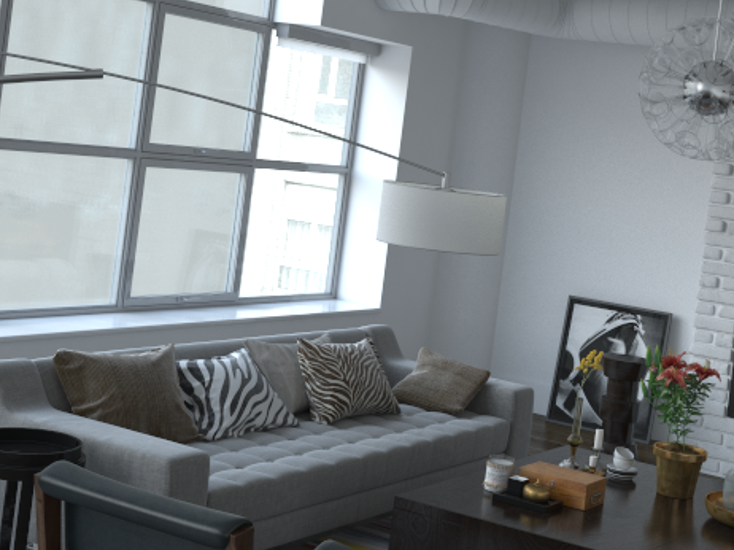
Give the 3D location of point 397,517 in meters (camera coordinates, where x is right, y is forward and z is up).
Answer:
(0.11, 4.92, -0.82)

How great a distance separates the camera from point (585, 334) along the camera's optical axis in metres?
8.62

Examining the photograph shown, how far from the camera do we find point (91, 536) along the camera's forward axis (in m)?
3.72

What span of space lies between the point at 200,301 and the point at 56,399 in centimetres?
245

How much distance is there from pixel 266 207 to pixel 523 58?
34.1 m

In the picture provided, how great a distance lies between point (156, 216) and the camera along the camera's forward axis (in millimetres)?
27036

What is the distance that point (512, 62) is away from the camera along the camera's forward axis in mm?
8805

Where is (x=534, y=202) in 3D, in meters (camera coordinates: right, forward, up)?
(1.06, 8.88, 0.46)

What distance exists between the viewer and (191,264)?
27.9m

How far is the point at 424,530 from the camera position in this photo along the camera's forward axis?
16.0 ft

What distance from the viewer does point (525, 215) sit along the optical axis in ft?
29.3

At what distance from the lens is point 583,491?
498 centimetres

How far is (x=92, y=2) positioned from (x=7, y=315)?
1891cm

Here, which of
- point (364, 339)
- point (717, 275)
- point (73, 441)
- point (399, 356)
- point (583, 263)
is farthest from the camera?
point (583, 263)

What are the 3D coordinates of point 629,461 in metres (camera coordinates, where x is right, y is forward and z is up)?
(1.03, 5.51, -0.73)

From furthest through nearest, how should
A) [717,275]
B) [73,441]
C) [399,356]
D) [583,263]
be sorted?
[583,263]
[717,275]
[399,356]
[73,441]

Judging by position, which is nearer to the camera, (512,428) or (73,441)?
(73,441)

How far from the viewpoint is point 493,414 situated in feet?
21.5

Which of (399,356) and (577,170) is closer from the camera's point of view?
(399,356)

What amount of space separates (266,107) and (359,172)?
3381cm

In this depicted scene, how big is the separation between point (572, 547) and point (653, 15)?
4197mm

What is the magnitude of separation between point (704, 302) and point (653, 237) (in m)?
0.87

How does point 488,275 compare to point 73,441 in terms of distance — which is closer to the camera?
point 73,441
